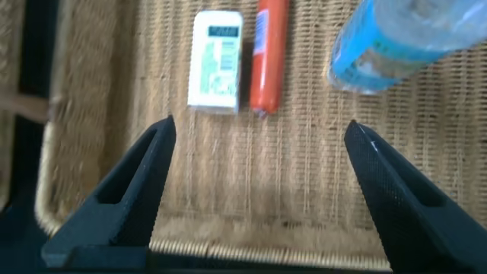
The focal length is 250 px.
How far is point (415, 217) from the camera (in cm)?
7.4
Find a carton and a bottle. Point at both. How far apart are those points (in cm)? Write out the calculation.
Carton: at (215, 62), depth: about 20.3 cm
Bottle: at (396, 38), depth: about 13.5 cm
Gap in the image plane: about 10.7 cm
Depth gap = 20.3 - 13.5 = 6.8 cm
Straight-line distance = sqrt(gap in the image plane^2 + depth gap^2) = sqrt(10.7^2 + 6.8^2) = 12.7 cm
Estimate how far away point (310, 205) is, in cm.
23.9
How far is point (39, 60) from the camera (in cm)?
26.5
